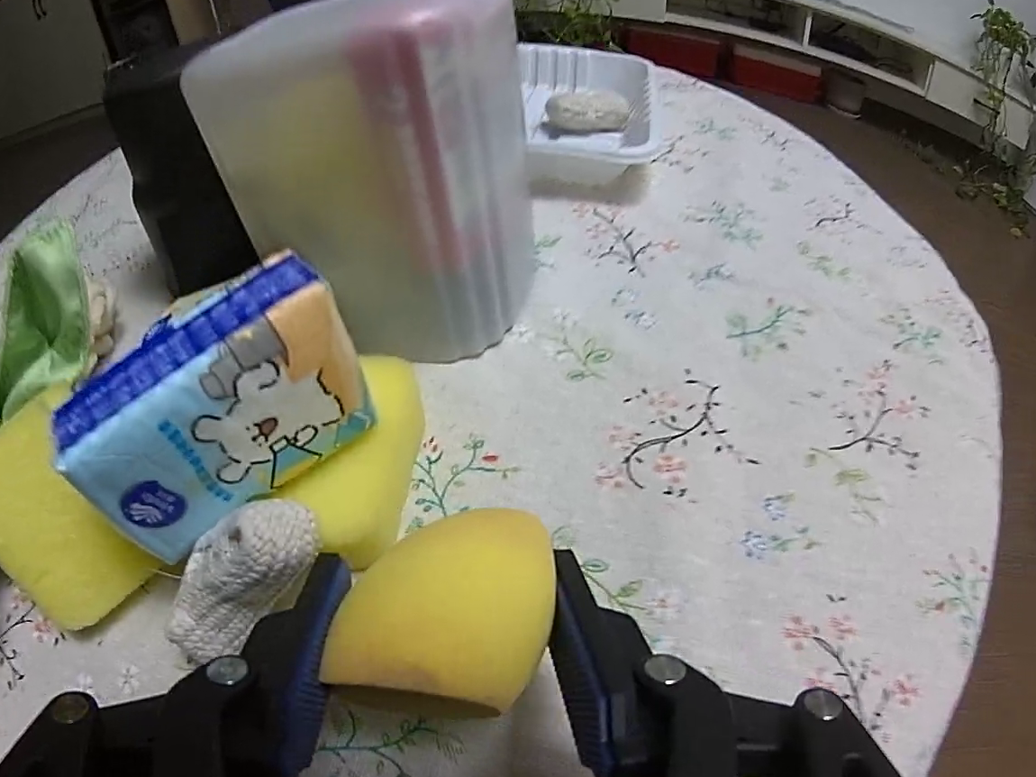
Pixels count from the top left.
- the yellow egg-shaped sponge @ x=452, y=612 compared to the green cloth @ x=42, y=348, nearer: the yellow egg-shaped sponge
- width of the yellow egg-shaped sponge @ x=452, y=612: 3.6 cm
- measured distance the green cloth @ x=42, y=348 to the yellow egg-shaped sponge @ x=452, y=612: 16.7 cm
